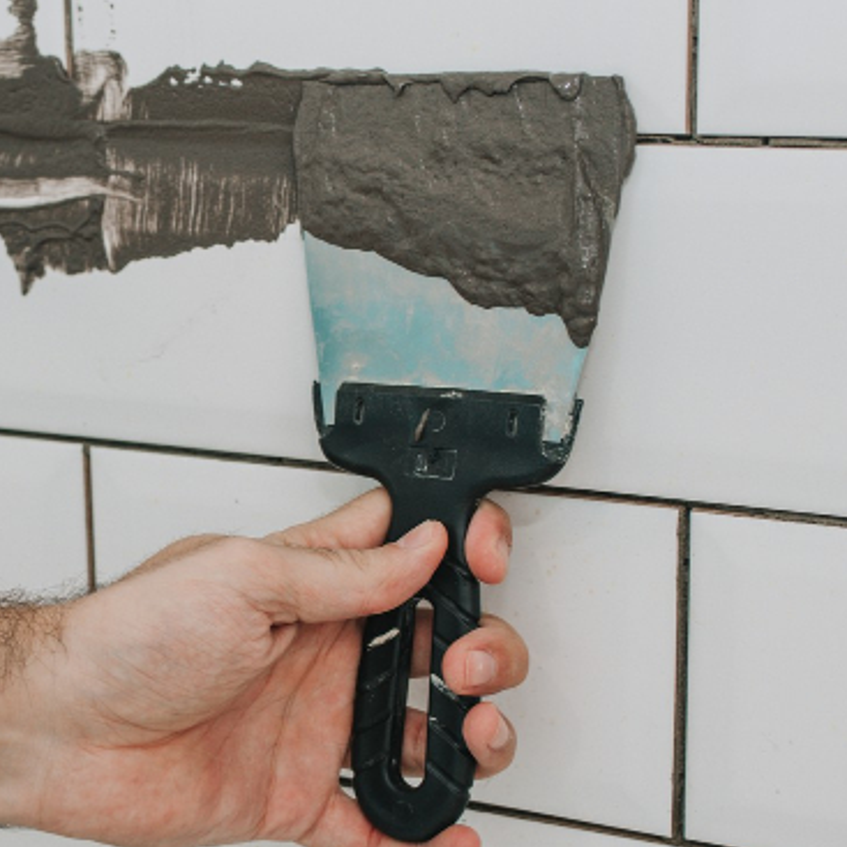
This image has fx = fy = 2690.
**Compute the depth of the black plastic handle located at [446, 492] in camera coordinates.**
about 28 inches

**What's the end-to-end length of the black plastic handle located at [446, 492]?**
about 5 inches

